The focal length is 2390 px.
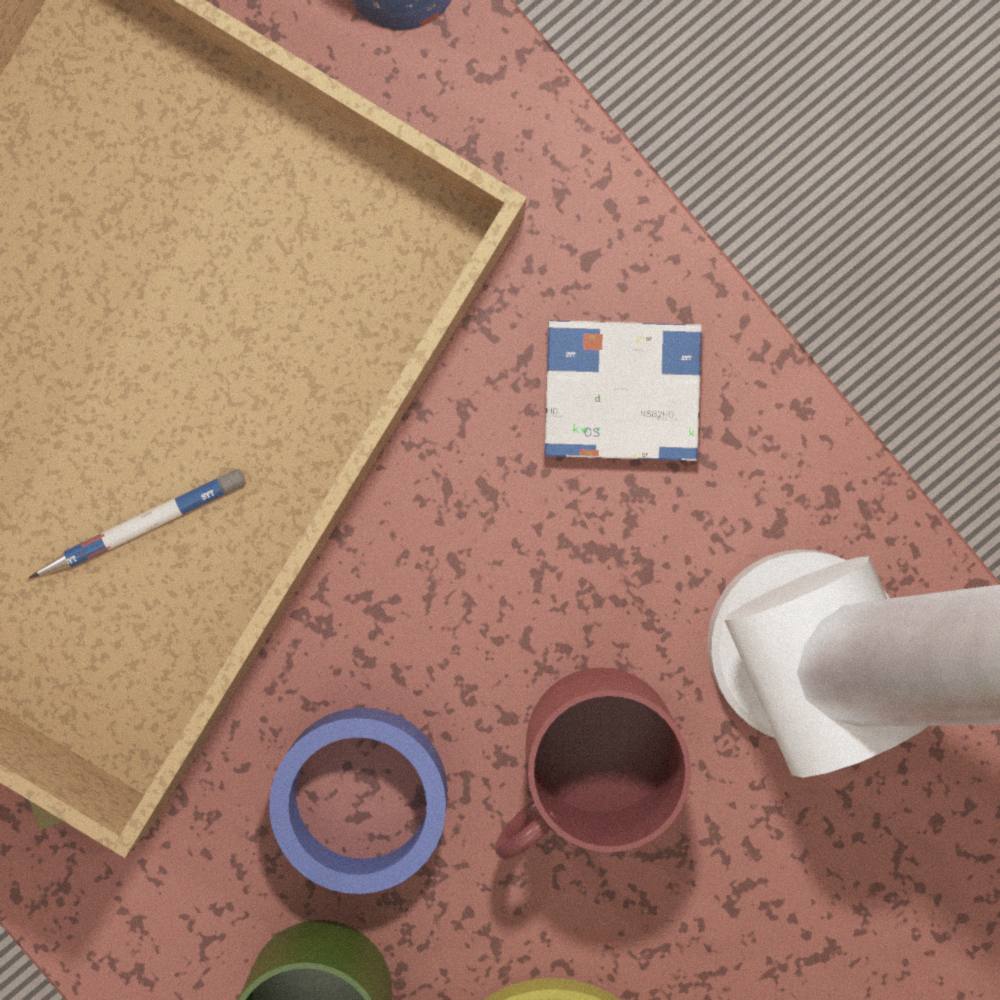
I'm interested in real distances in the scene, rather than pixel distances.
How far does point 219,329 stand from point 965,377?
0.859 meters

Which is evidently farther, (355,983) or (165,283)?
(165,283)

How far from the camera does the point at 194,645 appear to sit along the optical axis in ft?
4.442

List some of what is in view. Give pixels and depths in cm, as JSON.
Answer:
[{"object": "pen", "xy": [145, 522], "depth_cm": 134.1}]

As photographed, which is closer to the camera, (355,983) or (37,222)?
(355,983)

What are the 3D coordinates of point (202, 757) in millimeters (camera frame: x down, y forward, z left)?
(146, 1359, 169)

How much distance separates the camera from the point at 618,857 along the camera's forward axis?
4.467 feet

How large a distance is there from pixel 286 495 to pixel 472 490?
105 millimetres

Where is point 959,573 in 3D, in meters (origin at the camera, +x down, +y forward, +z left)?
(0.042, 1.355, -0.261)

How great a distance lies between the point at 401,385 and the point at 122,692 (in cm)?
26.5

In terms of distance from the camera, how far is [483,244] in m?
1.229

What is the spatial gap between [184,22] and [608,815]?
502 millimetres

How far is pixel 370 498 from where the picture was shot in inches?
53.30

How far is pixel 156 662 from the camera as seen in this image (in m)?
1.354

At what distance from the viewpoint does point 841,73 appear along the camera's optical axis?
6.556 ft

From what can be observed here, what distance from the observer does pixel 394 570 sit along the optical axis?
135.5cm

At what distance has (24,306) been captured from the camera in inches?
53.02
